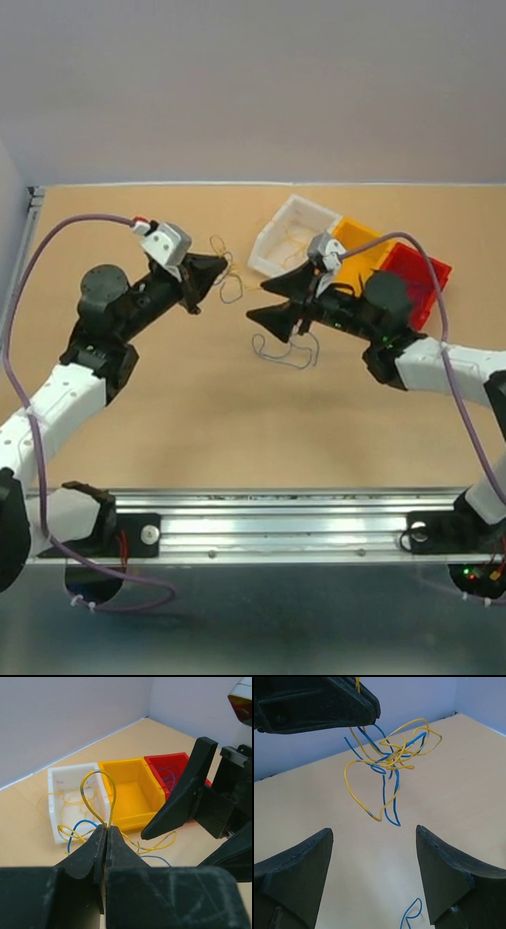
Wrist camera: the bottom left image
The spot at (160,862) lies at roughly forty-three centimetres from the camera.
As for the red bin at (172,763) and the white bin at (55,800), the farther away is the red bin.
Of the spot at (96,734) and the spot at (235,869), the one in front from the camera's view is the spot at (235,869).
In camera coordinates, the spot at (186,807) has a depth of twenty-four centimetres.
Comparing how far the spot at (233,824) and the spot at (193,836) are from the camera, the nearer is the spot at (233,824).
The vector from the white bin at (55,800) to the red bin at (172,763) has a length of thirty-two centimetres.
